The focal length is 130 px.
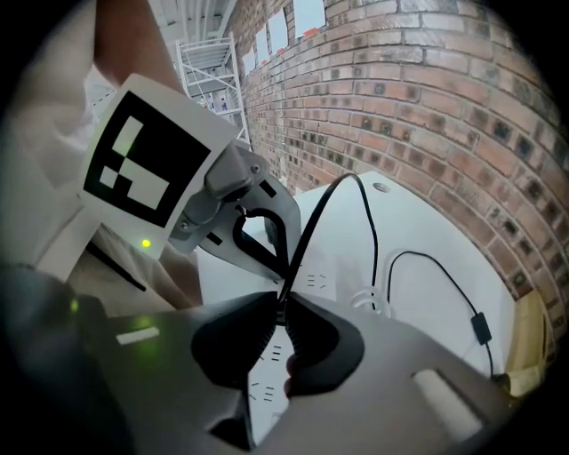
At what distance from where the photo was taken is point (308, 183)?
866mm

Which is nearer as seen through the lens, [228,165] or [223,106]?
[228,165]

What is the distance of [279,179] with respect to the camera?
1260 mm

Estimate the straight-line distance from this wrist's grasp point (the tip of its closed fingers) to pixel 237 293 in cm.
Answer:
10.7

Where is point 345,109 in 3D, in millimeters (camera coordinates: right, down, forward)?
(245, -457, 401)

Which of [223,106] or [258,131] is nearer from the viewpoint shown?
[258,131]

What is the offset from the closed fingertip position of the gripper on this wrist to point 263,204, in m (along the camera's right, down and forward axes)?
(-0.011, -0.072, 0.016)

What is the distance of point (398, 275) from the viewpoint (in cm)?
17.3

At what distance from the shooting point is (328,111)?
0.470 meters

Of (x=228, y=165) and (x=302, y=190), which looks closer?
(x=228, y=165)

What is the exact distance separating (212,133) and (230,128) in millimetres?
12

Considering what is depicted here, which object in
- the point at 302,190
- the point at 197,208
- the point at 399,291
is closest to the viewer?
the point at 197,208

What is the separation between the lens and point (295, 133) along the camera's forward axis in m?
0.749

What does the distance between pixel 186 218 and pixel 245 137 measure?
73.79 inches

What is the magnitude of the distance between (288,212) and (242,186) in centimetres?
5.5

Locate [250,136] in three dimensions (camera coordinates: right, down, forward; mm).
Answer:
(-430, -1172, 1542)

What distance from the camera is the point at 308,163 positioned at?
76.5 cm

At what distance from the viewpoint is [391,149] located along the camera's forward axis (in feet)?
1.090

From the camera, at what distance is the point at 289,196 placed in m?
0.128

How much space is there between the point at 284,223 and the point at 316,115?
2.282 feet

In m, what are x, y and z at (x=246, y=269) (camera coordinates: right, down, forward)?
(-0.039, 0.047, 0.137)

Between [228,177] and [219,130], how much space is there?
30 mm

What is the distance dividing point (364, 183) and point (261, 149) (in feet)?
4.351

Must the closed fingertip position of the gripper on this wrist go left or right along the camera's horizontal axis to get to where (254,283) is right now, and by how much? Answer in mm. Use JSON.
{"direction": "left", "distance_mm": 36}

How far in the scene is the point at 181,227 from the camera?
101mm

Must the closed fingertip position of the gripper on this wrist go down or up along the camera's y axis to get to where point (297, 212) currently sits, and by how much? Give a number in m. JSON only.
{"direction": "up", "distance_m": 0.066}

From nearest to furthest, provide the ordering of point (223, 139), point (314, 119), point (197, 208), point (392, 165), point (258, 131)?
1. point (223, 139)
2. point (197, 208)
3. point (392, 165)
4. point (314, 119)
5. point (258, 131)
